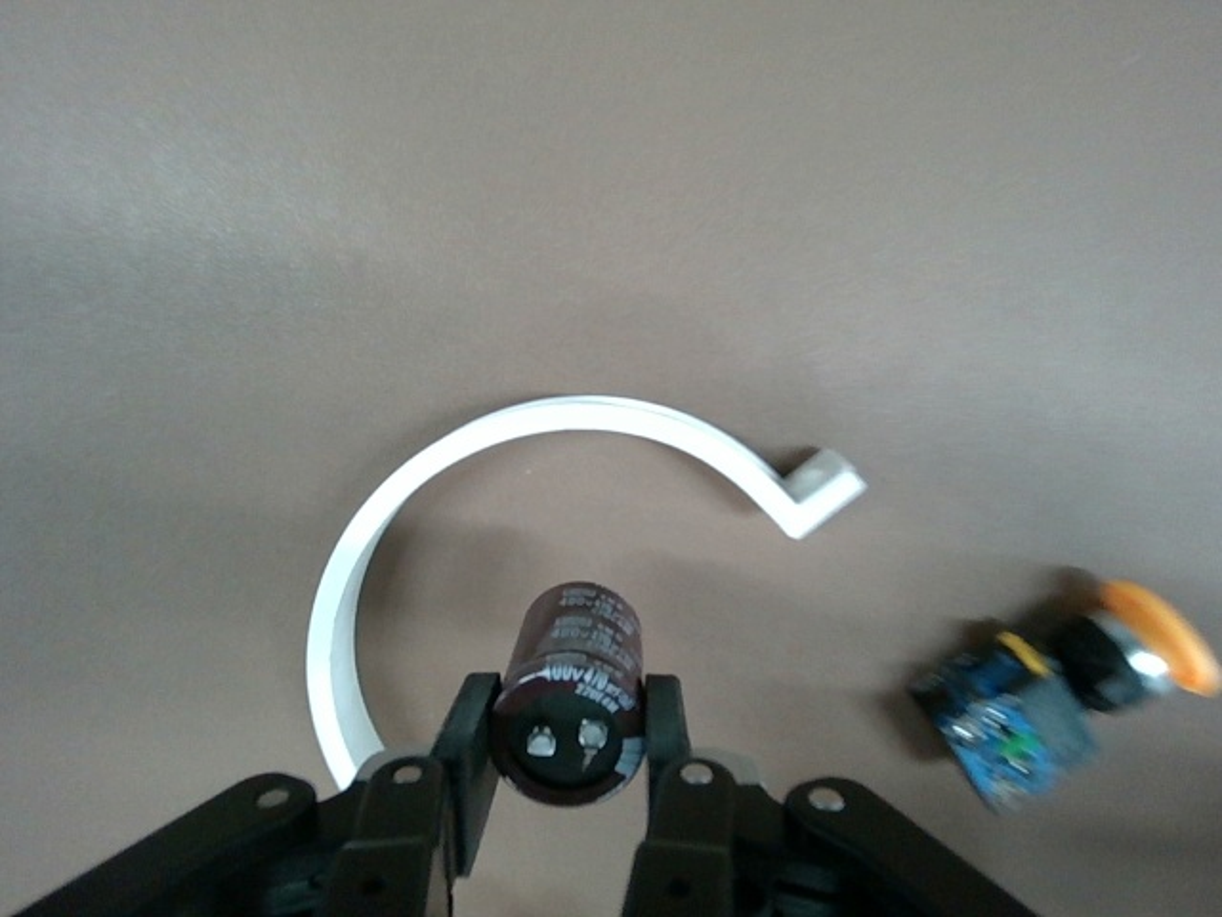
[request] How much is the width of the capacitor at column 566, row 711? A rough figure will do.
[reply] 1 inch.
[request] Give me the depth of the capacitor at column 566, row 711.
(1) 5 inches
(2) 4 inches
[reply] (1) 5 inches
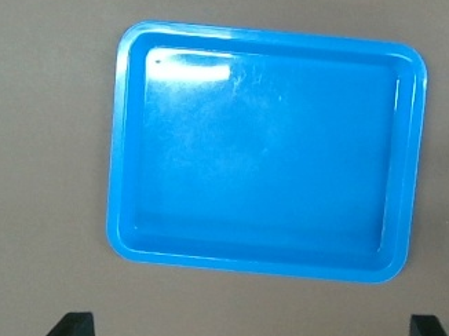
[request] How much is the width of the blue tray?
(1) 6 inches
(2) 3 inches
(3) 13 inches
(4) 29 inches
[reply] (3) 13 inches
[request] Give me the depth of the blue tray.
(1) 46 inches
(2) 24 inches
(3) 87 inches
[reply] (2) 24 inches
